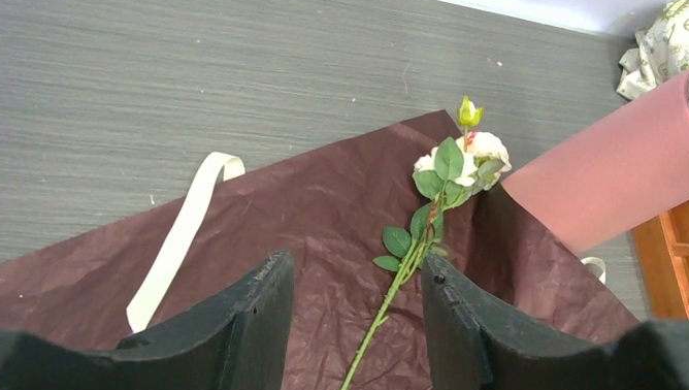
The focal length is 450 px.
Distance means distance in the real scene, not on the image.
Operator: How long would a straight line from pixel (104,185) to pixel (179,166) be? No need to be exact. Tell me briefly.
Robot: About 74 millimetres.
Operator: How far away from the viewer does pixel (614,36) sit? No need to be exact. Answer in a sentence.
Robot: Pixel (614,36) sits about 794 millimetres away.
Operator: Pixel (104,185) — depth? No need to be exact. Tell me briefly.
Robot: Close to 456 millimetres.
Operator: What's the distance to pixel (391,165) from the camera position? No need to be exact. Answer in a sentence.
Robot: The camera is 552 millimetres from pixel (391,165).
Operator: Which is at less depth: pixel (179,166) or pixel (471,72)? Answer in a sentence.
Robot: Pixel (179,166) is in front.
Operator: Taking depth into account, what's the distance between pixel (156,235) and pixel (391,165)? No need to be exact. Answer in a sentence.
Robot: They're about 277 millimetres apart.
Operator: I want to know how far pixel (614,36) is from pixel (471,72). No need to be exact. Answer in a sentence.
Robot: They're about 348 millimetres apart.
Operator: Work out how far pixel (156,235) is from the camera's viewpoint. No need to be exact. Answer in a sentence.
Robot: That's 448 millimetres.
